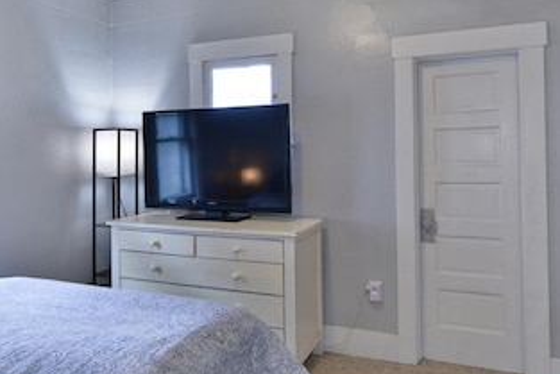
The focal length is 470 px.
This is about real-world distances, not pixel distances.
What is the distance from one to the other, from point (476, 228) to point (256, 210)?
138cm

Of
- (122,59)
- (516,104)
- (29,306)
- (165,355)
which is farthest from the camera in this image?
(122,59)

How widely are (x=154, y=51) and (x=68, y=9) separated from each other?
0.70 meters

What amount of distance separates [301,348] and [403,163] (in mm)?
1280

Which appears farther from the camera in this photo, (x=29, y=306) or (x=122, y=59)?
(x=122, y=59)

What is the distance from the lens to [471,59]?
2965 mm

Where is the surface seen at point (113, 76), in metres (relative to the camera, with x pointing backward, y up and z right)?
(-3.86, 0.94, -1.41)

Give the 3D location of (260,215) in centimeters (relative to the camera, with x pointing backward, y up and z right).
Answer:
(-341, -19, -15)

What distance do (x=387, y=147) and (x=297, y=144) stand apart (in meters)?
0.61

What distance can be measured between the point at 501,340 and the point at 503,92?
4.95 feet

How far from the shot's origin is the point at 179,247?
3018 mm

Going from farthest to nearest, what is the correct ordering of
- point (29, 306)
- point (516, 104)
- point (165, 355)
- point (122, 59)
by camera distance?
1. point (122, 59)
2. point (516, 104)
3. point (29, 306)
4. point (165, 355)

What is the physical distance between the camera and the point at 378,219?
10.3 ft

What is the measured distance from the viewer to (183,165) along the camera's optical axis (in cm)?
330

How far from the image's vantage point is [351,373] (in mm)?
3006

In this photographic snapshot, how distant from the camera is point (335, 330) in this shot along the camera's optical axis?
3296mm

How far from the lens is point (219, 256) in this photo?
2.93 meters

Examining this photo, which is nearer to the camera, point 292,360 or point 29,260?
point 292,360

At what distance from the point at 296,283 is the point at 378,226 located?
0.70 meters

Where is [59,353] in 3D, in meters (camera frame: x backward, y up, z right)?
(-1.48, -0.51, -0.68)

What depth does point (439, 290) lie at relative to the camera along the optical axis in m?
3.17

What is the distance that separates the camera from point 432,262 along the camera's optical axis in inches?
125

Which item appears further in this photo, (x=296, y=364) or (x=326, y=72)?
(x=326, y=72)
